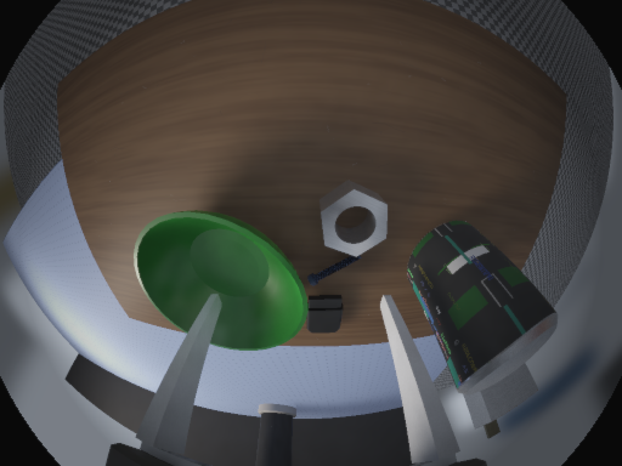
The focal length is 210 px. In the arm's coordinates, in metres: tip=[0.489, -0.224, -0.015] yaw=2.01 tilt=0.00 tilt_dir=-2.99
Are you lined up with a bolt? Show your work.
Bolt: at (331, 270)
Where the gripper would land: (299, 300)
Gap right in the picture ≈ 0.022 m
Gap up in the picture ≈ 0.003 m
Picture right, in the arm's axes = (cos(yaw), sin(yaw)) = (cos(2.01), sin(2.01)) = (-0.425, 0.905)
Picture up, in the arm's axes = (-sin(yaw), cos(yaw)) = (-0.905, -0.425)
Move = gap right × picture right + gap up × picture up = 0.022 × (-0.425, 0.905) + 0.003 × (-0.905, -0.425) = (-0.012, 0.019) m
New position = tip + move = (0.489, -0.224) + (-0.012, 0.019) = (0.477, -0.205) m
Distance to move = √((-0.012)² + 0.019²) = 0.022 m
Lined up (within 0.02 m)? 0.022 ≥ 0.02, so no
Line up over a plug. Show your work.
Plug: at (324, 313)
Where the gripper would land: (299, 300)
Gap right in the picture ≈ 0.019 m
Gap up in the picture ≈ -0.042 m
Picture right, in the arm's axes = (cos(yaw), sin(yaw)) = (cos(2.01), sin(2.01)) = (-0.425, 0.905)
Picture up, in the arm's axes = (-sin(yaw), cos(yaw)) = (-0.905, -0.425)
Move = gap right × picture right + gap up × picture up = 0.019 × (-0.425, 0.905) + (-0.042) × (-0.905, -0.425) = (0.030, 0.035) m
New position = tip + move = (0.489, -0.224) + (0.030, 0.035) = (0.519, -0.189) m
Distance to move = √(0.030² + 0.035²) = 0.046 m
Lined up before moving (within 0.02 m)? 0.046 ≥ 0.02, so no
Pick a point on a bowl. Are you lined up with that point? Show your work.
Bowl: at (222, 270)
Where the gripper would land: (299, 300)
Gap right in the picture ≈ -0.063 m
Gap up in the picture ≈ 0.000 m
Picture right, in the arm's axes = (cos(yaw), sin(yaw)) = (cos(2.01), sin(2.01)) = (-0.425, 0.905)
Picture up, in the arm's axes = (-sin(yaw), cos(yaw)) = (-0.905, -0.425)
Move = gap right × picture right + gap up × picture up = -0.063 × (-0.425, 0.905) + 0.000 × (-0.905, -0.425) = (0.027, -0.057) m
New position = tip + move = (0.489, -0.224) + (0.027, -0.057) = (0.516, -0.281) m
Distance to move = √(0.027² + (-0.057)²) = 0.063 m
Lined up (within 0.02 m)? 0.063 ≥ 0.02, so no
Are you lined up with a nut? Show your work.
Nut: at (358, 233)
Where the gripper would land: (299, 300)
Gap right in the picture ≈ 0.039 m
Gap up in the picture ≈ 0.036 m
Picture right, in the arm's axes = (cos(yaw), sin(yaw)) = (cos(2.01), sin(2.01)) = (-0.425, 0.905)
Picture up, in the arm's axes = (-sin(yaw), cos(yaw)) = (-0.905, -0.425)
Move = gap right × picture right + gap up × picture up = 0.039 × (-0.425, 0.905) + 0.036 × (-0.905, -0.425) = (-0.049, 0.020) m
New position = tip + move = (0.489, -0.224) + (-0.049, 0.020) = (0.440, -0.204) m
Distance to move = √((-0.049)² + 0.020²) = 0.053 m
Lined up (within 0.02 m)? 0.053 ≥ 0.02, so no
